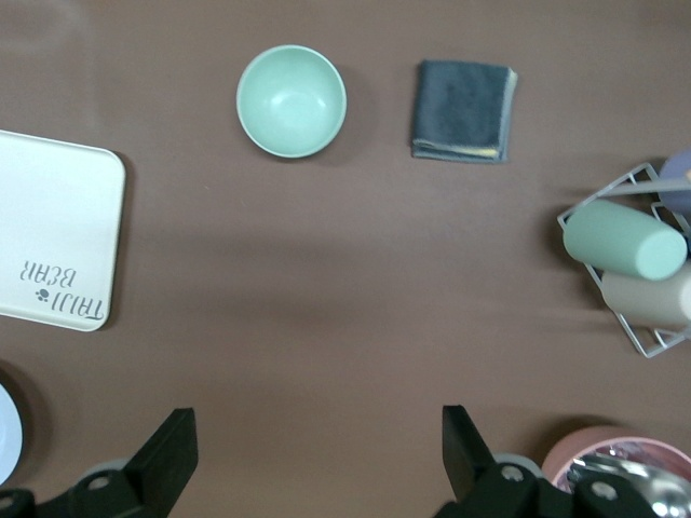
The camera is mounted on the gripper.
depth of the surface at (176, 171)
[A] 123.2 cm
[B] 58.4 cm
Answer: [B]
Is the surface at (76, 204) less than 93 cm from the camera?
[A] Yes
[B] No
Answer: [A]
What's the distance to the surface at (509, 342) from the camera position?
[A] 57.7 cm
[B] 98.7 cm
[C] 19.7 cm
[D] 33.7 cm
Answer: [A]
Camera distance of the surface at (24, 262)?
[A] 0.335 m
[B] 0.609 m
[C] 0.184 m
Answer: [B]
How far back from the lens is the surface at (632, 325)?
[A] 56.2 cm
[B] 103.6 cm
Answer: [A]
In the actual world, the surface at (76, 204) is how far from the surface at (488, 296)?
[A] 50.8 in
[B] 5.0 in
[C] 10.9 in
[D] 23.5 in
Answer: [D]
